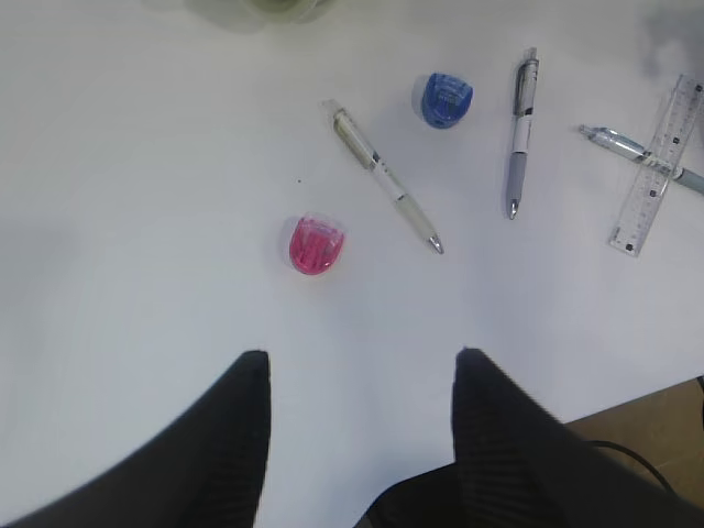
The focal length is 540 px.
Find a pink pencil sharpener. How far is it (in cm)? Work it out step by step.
Pixel: (316, 244)
Edge pixels: (292, 234), (337, 256)
Size in the image = √((337 − 292)² + (256 − 234)²) = 50 px
Actual size ≈ 3.7 cm
Distance = focal length × actual size ÷ size in the image = 540 × 3.7 ÷ 50 = 40.0 cm
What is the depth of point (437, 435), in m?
0.41
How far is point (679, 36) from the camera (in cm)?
48.8
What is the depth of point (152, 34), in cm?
41.6
